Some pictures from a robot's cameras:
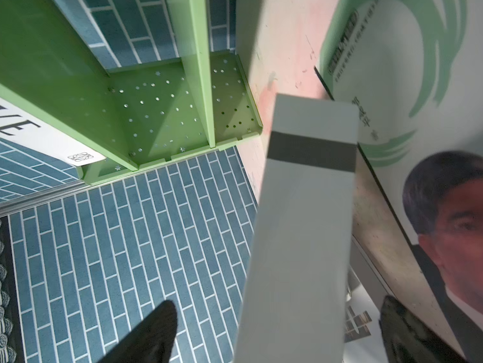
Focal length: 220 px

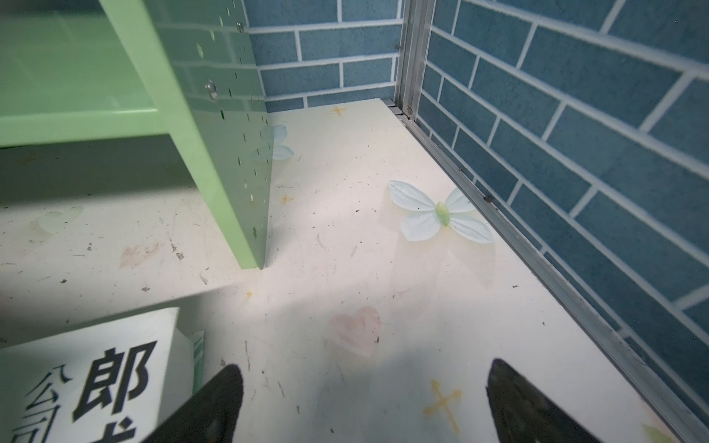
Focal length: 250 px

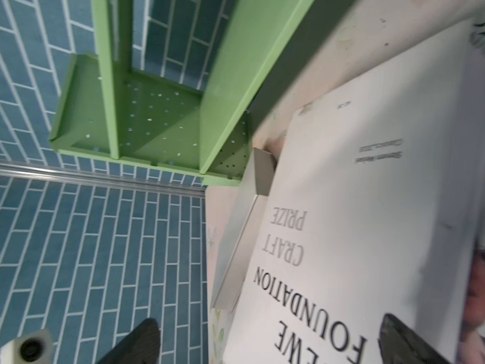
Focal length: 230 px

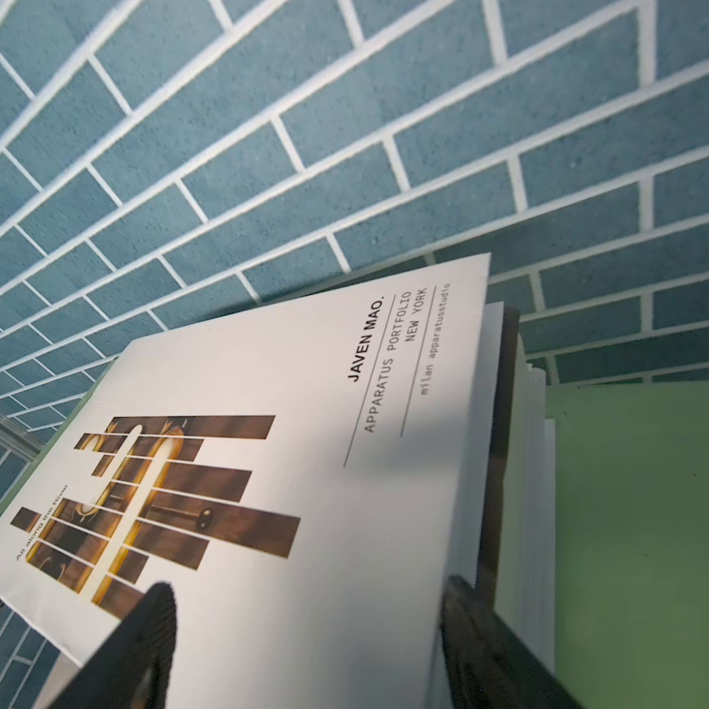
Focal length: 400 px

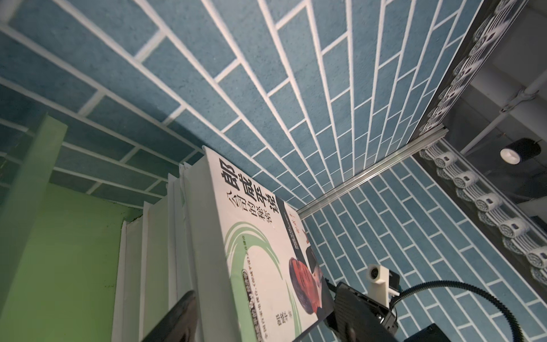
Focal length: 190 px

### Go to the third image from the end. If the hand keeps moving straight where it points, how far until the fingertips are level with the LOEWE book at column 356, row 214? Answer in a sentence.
Measured along the approach axis, the fingertips are short of the LOEWE book at column 356, row 214 by 6.6 cm.

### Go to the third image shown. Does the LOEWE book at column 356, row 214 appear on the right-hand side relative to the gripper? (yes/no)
yes

